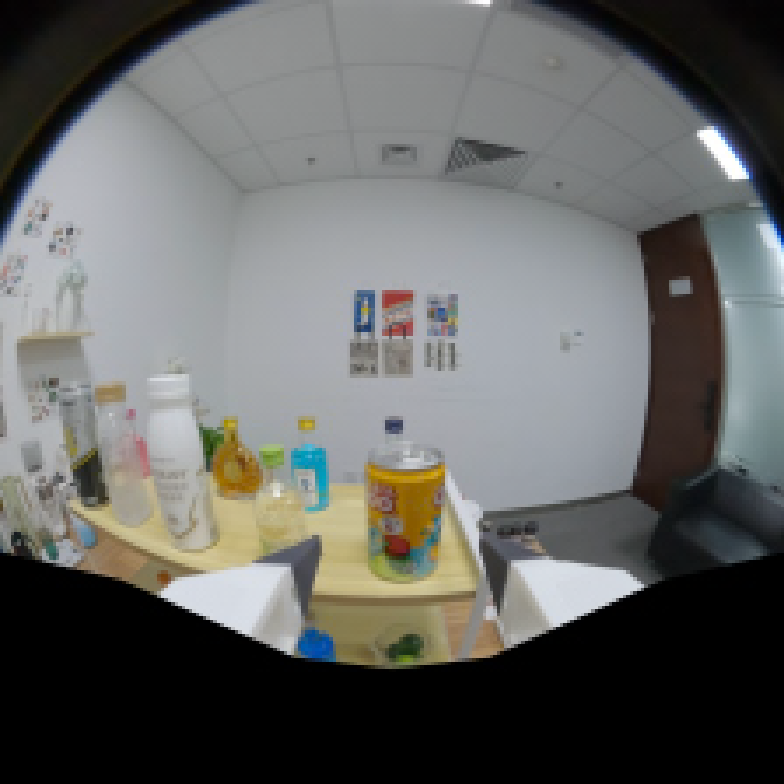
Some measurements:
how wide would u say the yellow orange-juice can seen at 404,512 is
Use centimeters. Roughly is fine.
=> Roughly 5 centimeters.
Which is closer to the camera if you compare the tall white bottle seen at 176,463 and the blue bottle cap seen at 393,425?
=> The tall white bottle.
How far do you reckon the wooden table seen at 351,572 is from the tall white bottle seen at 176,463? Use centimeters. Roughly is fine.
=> Roughly 16 centimeters.
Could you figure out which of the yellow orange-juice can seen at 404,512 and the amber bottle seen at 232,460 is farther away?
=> The amber bottle.
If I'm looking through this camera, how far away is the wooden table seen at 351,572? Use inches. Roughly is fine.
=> Roughly 8 inches.
